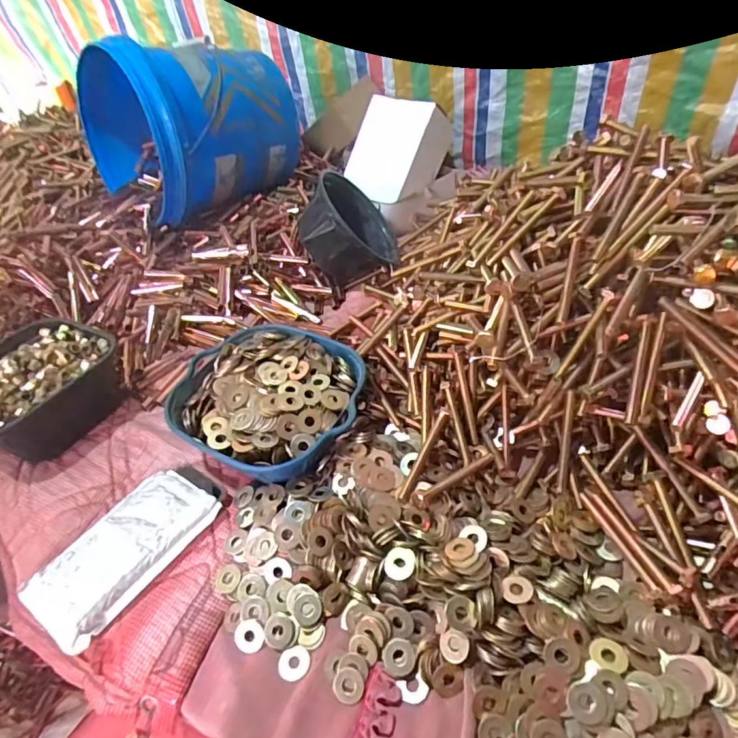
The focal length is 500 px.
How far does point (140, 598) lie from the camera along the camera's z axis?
0.439 meters

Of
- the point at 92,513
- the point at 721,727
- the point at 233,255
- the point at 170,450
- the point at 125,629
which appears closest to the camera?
the point at 721,727

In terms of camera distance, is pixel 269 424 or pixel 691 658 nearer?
pixel 691 658

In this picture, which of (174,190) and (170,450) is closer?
(170,450)

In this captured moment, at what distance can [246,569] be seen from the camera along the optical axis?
45.5cm

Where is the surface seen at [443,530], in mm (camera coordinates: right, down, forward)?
(65, 142, 436)

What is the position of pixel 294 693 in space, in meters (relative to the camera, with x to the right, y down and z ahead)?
(-0.058, 0.256, 0.393)

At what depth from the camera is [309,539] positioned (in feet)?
1.450

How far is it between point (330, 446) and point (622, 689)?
1.032ft

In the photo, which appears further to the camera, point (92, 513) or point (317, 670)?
point (92, 513)

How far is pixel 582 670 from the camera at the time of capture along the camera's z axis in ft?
1.174

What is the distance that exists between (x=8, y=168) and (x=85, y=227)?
0.966 feet

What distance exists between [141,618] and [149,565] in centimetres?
4.3

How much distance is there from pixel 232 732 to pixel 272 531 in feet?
0.497

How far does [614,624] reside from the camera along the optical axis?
389 mm

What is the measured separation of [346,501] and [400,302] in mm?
261

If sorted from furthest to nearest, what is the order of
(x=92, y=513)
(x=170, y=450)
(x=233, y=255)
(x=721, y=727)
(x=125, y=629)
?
1. (x=233, y=255)
2. (x=170, y=450)
3. (x=92, y=513)
4. (x=125, y=629)
5. (x=721, y=727)

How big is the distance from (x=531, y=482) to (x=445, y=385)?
0.128m

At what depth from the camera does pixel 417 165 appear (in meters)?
0.811

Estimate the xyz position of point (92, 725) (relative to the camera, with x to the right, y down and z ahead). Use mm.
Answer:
(-428, 553, 771)

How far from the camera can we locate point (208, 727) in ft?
1.251

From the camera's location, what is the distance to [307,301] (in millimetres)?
742

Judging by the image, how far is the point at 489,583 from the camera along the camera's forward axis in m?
0.395
